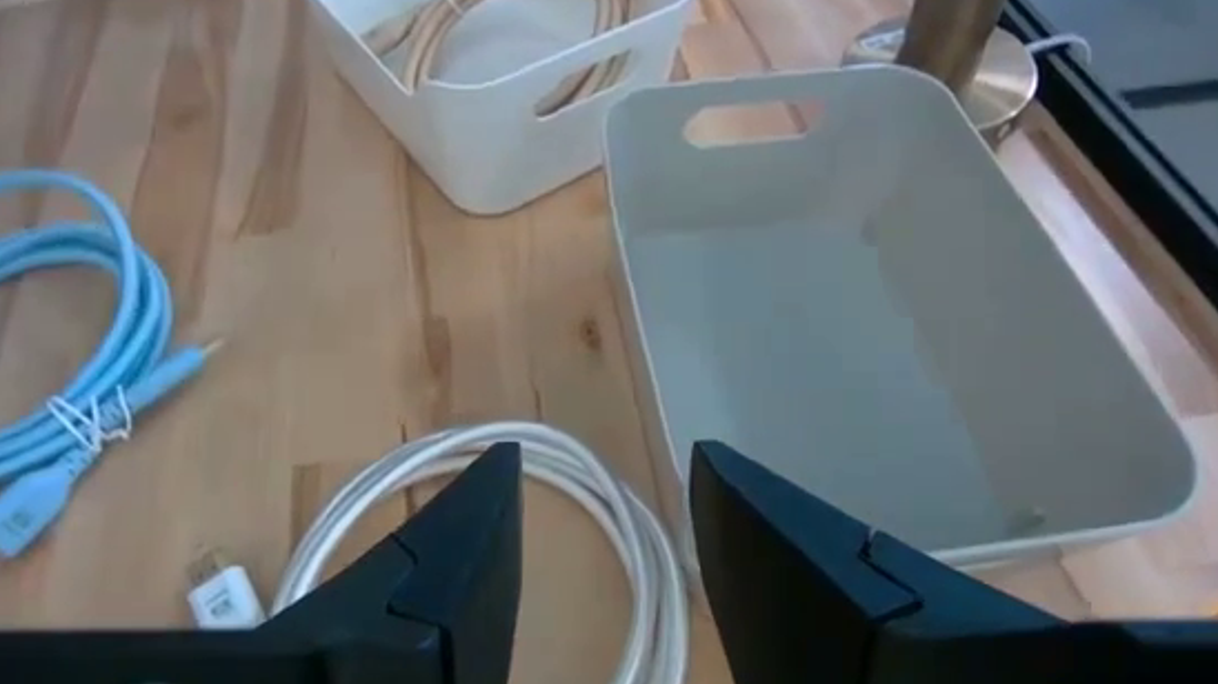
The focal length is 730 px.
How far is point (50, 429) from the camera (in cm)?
27.4
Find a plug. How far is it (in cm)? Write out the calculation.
Pixel: (21, 514)
Edge pixels: (0, 492), (41, 533)
Size in pixels = sqrt((41 - 0)^2 + (533 - 492)^2) = 58 px
Actual size: about 2.0 cm
Depth = focal length * actual size / size in pixels = 730 * 2.0 / 58 = 25.2 cm
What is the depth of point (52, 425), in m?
0.27
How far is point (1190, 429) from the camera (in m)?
0.28
